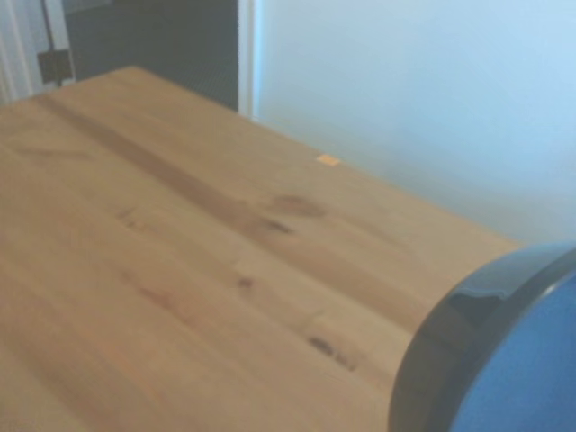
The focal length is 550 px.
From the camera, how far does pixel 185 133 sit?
1.944 feet

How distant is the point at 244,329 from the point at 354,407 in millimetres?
91

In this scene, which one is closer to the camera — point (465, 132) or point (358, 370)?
point (358, 370)

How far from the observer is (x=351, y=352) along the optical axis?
1.230 ft

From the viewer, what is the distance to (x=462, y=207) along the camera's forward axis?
0.860m

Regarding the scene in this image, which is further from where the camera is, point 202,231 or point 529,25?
point 529,25

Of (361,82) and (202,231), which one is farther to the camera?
(361,82)

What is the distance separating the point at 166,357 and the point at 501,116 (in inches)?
22.81

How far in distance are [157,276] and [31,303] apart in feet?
0.281

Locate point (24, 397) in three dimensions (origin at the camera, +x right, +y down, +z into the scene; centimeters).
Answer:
(-15.3, 10.5, 32.8)

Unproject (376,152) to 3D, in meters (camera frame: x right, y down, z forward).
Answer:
(0.149, -0.109, 0.912)

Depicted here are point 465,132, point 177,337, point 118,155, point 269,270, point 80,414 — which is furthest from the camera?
point 465,132

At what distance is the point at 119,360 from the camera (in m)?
0.354

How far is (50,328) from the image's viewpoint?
0.370m

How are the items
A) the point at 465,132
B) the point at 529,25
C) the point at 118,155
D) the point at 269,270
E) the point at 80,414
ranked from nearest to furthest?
the point at 80,414 → the point at 269,270 → the point at 118,155 → the point at 529,25 → the point at 465,132

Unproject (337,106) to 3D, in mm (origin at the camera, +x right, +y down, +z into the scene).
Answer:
(85, -186, 915)

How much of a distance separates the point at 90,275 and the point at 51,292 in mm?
29

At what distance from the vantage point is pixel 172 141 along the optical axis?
577 millimetres

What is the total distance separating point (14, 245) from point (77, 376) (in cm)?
14.3

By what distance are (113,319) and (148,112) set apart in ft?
1.017

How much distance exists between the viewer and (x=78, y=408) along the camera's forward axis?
0.325 m

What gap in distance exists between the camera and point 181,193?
1.661ft

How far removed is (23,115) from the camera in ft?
1.945
